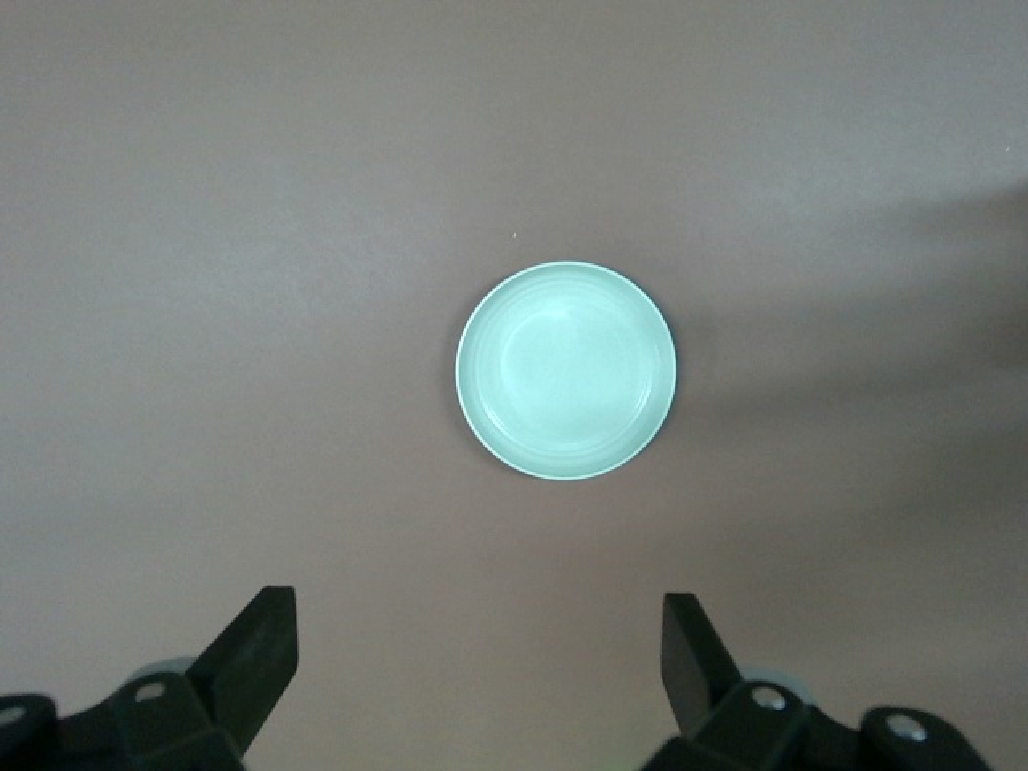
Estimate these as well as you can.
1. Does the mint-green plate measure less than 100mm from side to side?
nope
